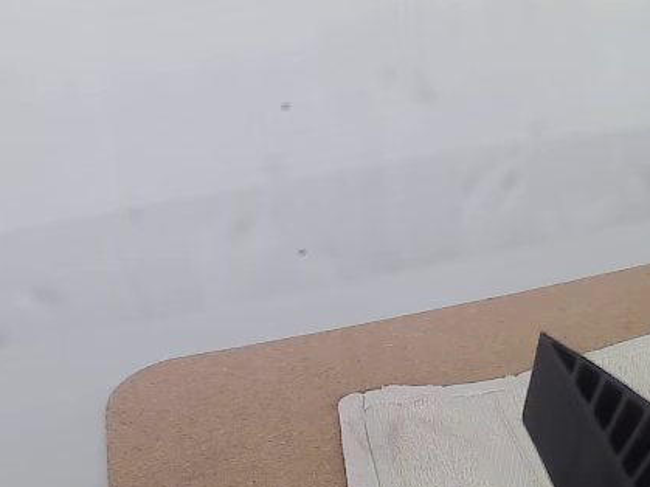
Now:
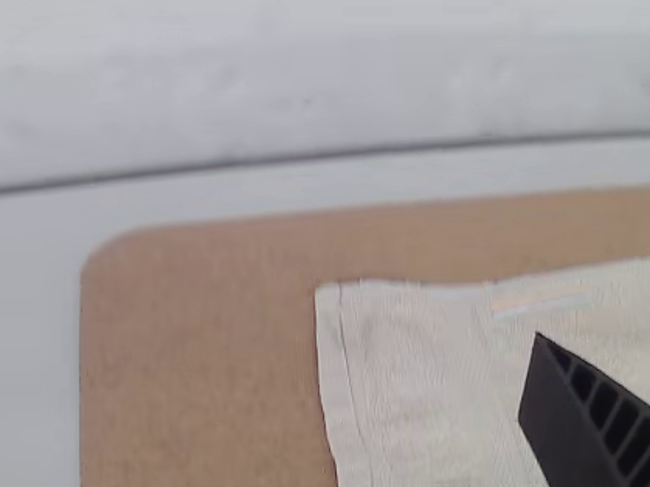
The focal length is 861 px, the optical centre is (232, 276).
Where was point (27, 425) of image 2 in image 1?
out of view
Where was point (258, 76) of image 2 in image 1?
[270, 217]
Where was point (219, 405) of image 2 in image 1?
out of view
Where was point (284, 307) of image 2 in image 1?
[308, 423]
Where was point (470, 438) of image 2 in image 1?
out of view
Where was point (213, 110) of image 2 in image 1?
[229, 256]
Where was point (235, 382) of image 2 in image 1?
out of view
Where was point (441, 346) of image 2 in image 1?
[468, 441]
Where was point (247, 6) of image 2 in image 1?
[251, 147]
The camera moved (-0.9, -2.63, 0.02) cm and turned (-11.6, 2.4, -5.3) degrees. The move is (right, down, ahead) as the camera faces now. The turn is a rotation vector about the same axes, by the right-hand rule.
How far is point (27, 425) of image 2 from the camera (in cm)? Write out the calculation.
Match in image 1: out of view, so can't triangulate
Depth by eye ≈ 38.4 cm
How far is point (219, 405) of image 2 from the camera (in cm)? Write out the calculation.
Match in image 1: out of view, so can't triangulate
Depth by eye ≈ 38.7 cm
